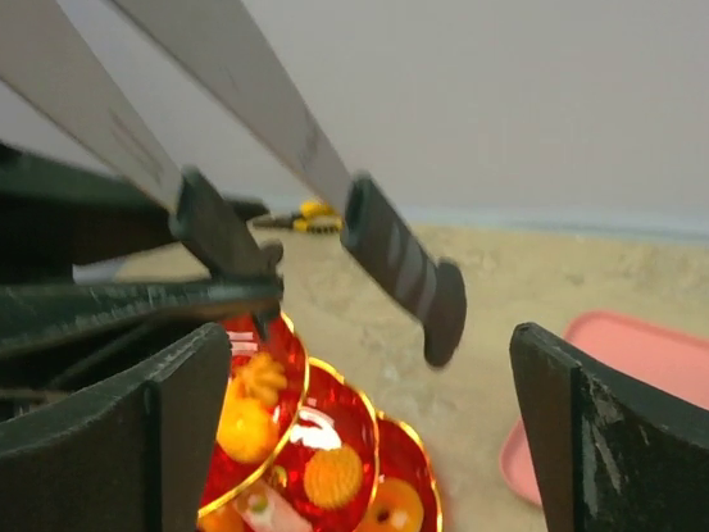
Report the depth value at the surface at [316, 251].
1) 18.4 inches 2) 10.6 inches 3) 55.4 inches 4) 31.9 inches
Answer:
4
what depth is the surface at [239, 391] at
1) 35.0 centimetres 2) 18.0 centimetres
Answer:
1
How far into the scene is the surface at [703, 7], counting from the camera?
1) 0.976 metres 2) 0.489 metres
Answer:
2
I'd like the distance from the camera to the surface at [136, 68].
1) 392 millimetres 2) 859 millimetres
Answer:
2
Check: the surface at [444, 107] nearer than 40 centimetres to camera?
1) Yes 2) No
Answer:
2
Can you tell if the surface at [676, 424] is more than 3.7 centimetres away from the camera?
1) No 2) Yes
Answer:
2
